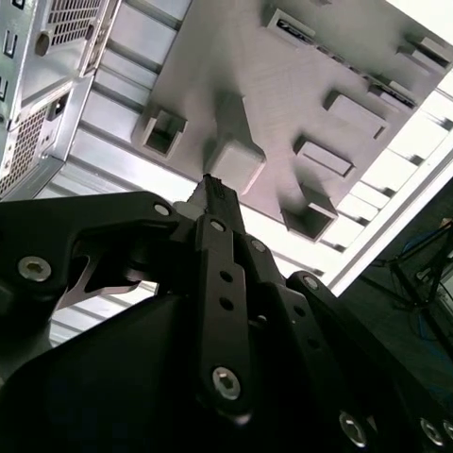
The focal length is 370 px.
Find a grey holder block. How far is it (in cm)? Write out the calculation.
Location: (310, 224)
Edge pixels: (294, 232), (324, 195)
Size in pixels = √((324 − 294)² + (232 − 195)²) = 48 px
Actual size ≈ 4.7 cm
Distance from the camera = focal length × actual size / size in pixels = 370 × 4.7 / 48 = 36.2 cm
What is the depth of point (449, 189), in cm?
122.7
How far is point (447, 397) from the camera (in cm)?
182.6
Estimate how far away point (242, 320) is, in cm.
8.2
